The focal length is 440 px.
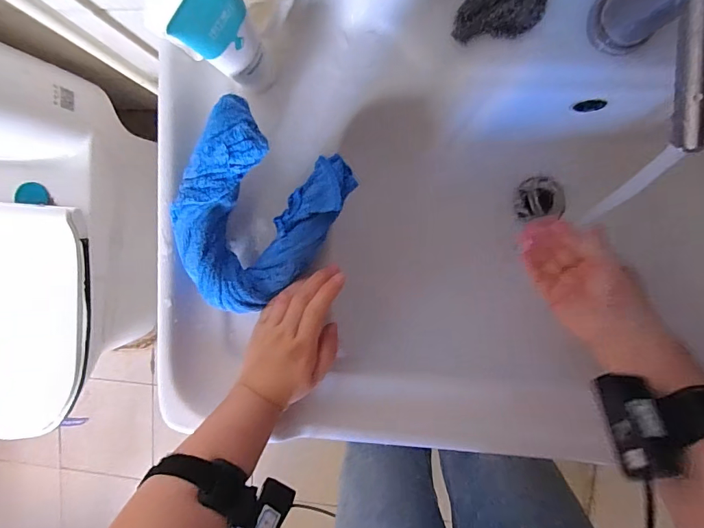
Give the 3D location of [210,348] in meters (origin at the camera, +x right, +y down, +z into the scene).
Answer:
(-0.147, 0.087, 0.446)

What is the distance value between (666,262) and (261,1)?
18.69 inches

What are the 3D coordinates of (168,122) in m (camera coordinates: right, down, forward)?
(-0.170, -0.131, 0.393)

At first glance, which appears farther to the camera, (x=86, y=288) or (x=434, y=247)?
(x=86, y=288)

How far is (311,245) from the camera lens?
412 millimetres

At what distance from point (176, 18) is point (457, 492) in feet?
2.306

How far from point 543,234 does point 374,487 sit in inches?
16.38

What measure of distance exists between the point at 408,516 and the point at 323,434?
9.97 inches

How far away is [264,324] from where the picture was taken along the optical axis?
40.8 cm

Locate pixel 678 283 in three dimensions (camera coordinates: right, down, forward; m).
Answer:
(0.333, 0.020, 0.488)

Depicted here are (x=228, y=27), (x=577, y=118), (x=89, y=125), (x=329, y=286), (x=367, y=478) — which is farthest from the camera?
(x=89, y=125)

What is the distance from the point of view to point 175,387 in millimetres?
425

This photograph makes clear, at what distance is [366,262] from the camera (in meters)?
0.514

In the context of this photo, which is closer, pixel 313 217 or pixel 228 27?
pixel 228 27

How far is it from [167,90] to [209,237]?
14.1 centimetres

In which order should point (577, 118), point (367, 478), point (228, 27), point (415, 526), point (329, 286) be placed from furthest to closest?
point (367, 478)
point (415, 526)
point (577, 118)
point (329, 286)
point (228, 27)

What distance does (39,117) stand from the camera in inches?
25.27

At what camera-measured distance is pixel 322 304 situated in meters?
0.388

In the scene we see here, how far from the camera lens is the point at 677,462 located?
32.5cm

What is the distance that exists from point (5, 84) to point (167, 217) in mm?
396

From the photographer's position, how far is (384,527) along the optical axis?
57.2 cm

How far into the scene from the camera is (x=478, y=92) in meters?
0.466
